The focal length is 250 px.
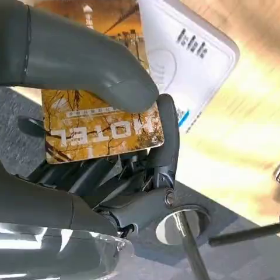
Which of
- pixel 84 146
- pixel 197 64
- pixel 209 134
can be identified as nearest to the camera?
pixel 84 146

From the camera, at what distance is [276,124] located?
249 mm

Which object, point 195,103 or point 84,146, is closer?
point 84,146

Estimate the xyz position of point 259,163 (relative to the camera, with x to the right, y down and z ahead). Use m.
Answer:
(0.135, 0.027, 0.279)

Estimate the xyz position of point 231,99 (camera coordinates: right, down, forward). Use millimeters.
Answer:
(82, -36, 222)

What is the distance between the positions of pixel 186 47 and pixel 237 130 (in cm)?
11.9

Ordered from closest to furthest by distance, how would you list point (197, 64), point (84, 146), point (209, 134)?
point (84, 146), point (197, 64), point (209, 134)

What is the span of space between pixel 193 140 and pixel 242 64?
0.259ft

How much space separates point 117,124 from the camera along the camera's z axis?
4.92 inches

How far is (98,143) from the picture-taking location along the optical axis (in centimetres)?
12.2

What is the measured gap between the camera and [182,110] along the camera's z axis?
0.186 meters

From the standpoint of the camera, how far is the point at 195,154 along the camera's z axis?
0.251 m

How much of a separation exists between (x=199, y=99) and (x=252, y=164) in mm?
137

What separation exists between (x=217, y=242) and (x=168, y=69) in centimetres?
14.4

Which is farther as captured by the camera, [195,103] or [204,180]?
[204,180]

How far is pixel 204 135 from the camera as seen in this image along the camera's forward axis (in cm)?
24.0

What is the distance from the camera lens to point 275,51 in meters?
0.203

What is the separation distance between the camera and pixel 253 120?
241mm

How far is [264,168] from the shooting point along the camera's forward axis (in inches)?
11.27

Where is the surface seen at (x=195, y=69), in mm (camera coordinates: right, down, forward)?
(37, -48, 170)

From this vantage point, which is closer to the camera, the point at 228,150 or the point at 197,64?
the point at 197,64

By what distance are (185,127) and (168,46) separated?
6.3cm
